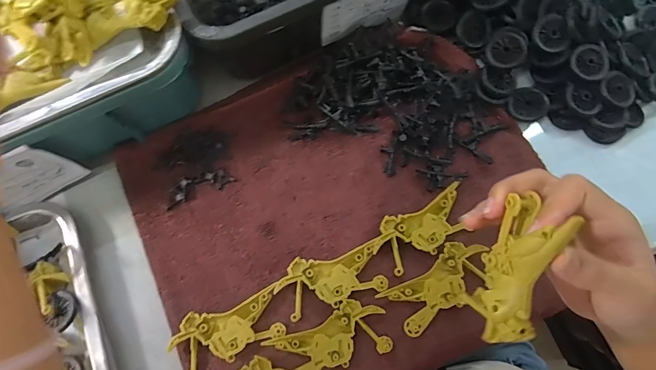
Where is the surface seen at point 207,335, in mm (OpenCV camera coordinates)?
(-108, 134, 339)

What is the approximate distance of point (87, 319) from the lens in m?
0.335

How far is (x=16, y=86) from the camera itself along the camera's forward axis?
0.987ft

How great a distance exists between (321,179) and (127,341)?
0.234 meters

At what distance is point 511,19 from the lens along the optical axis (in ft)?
1.265

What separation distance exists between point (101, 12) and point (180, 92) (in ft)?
0.314

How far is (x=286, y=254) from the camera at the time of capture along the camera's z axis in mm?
365

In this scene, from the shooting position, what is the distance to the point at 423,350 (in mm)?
338

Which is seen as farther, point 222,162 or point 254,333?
point 222,162

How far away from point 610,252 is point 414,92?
226mm

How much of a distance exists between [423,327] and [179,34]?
33.1 cm

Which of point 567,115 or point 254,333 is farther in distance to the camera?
point 567,115

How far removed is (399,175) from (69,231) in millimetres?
322

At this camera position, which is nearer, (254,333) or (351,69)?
(254,333)

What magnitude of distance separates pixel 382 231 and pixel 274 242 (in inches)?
4.12

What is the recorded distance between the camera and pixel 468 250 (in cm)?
34.5

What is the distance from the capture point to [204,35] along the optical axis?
0.320m

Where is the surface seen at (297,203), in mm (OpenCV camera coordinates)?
(-30, 18, 374)

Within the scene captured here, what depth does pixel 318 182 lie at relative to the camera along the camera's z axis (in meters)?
0.378

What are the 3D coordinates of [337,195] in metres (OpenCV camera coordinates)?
(0.009, 0.011, 0.374)

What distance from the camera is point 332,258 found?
1.176 ft
